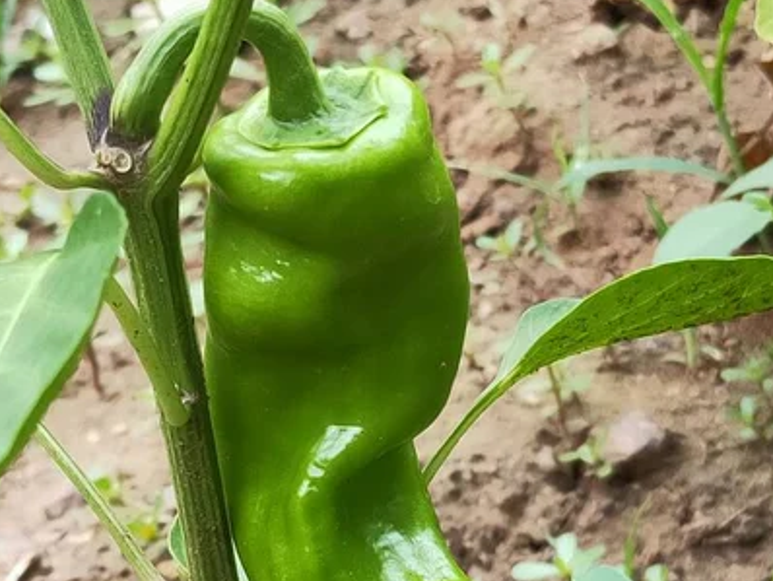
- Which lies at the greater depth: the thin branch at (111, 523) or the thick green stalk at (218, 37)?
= thin branch
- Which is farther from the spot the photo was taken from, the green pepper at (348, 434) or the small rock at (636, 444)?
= small rock
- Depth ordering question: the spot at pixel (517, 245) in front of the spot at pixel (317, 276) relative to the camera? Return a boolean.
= false
